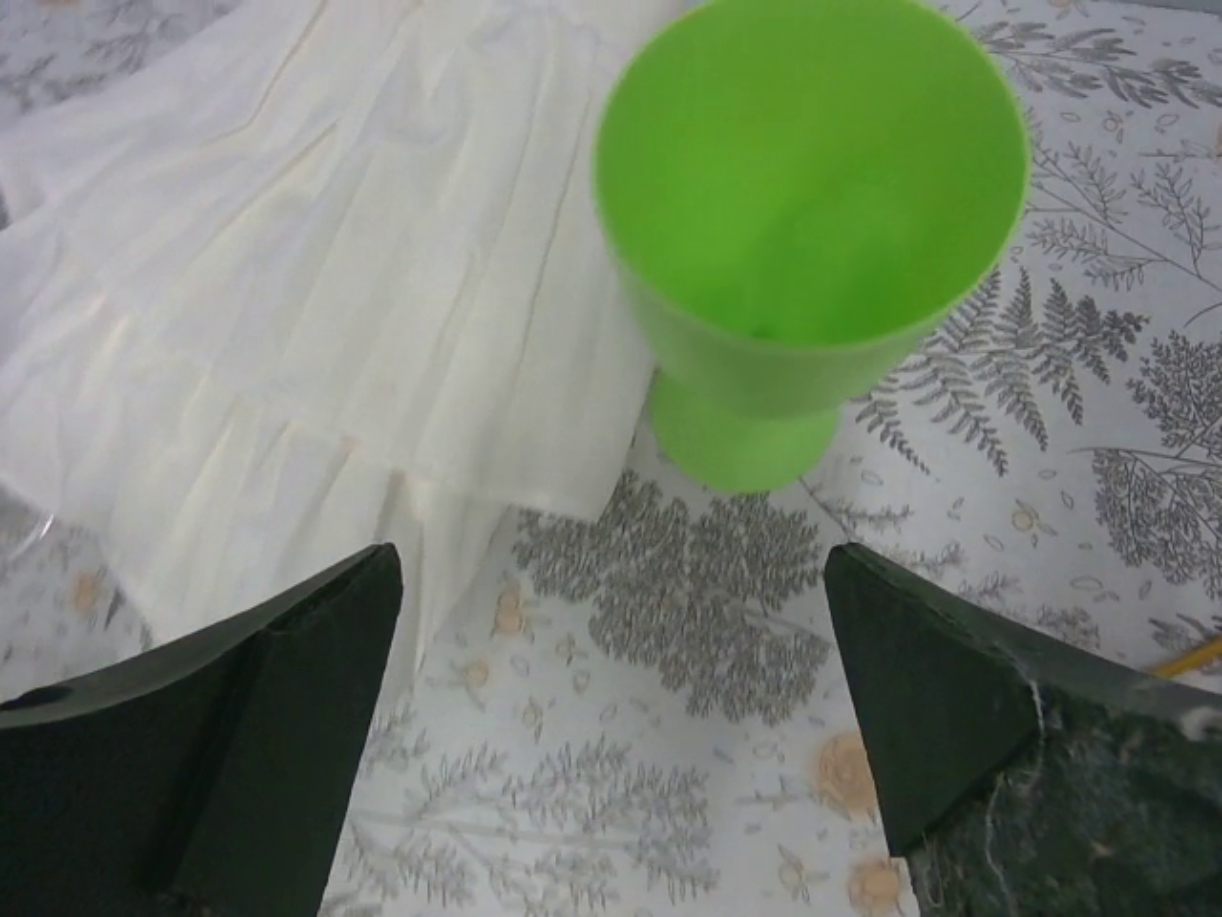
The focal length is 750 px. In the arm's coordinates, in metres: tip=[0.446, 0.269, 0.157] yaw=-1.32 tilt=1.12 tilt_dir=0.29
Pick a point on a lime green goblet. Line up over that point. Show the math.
Lime green goblet: at (812, 163)
Where the gripper would land: (651, 604)
Gap right in the image ≈ 0.049 m
Gap up in the image ≈ 0.103 m
Image right, in the arm's axes = (cos(yaw), sin(yaw)) = (cos(-1.32), sin(-1.32)) = (0.248, -0.969)
Image up, in the arm's axes = (-sin(yaw), cos(yaw)) = (0.969, 0.248)
Move = gap right × image right + gap up × image up = 0.049 × (0.248, -0.969) + 0.103 × (0.969, 0.248) = (0.112, -0.022) m
New position = tip + move = (0.446, 0.269) + (0.112, -0.022) = (0.558, 0.247) m
Length of the move = √(0.112² + (-0.022)²) = 0.114 m
Lined up before the move (within 0.02 m)? 0.114 ≥ 0.02, so no
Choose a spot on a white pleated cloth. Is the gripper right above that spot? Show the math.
White pleated cloth: at (316, 323)
Where the gripper would land: (651, 604)
Gap right in the image ≈ -0.118 m
Gap up in the image ≈ 0.098 m
Image right, in the arm's axes = (cos(yaw), sin(yaw)) = (cos(-1.32), sin(-1.32)) = (0.248, -0.969)
Image up, in the arm's axes = (-sin(yaw), cos(yaw)) = (0.969, 0.248)
Move = gap right × image right + gap up × image up = -0.118 × (0.248, -0.969) + 0.098 × (0.969, 0.248) = (0.066, 0.139) m
New position = tip + move = (0.446, 0.269) + (0.066, 0.139) = (0.512, 0.408) m
Length of the move = √(0.066² + 0.139²) = 0.154 m
Lined up (within 0.02 m)? 0.154 ≥ 0.02, so no
